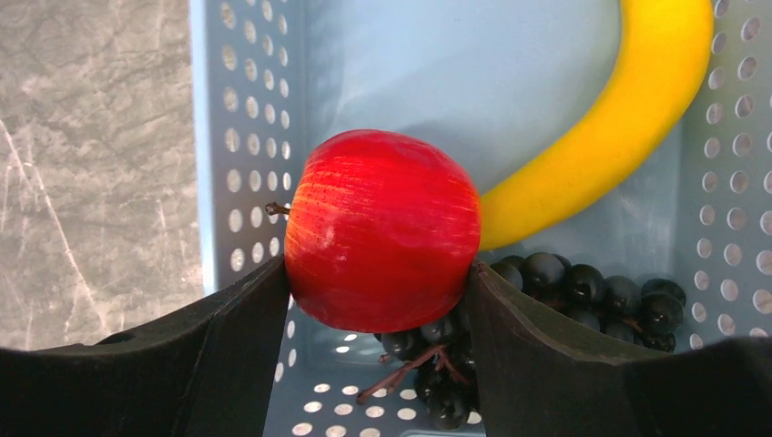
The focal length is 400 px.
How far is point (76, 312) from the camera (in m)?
0.235
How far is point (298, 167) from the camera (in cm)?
19.5
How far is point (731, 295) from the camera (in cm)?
16.5
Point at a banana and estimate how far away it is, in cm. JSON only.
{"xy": [596, 155], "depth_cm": 16.7}
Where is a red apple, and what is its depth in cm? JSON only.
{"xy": [381, 240], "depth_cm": 12.1}
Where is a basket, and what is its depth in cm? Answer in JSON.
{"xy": [478, 75], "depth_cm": 19.8}
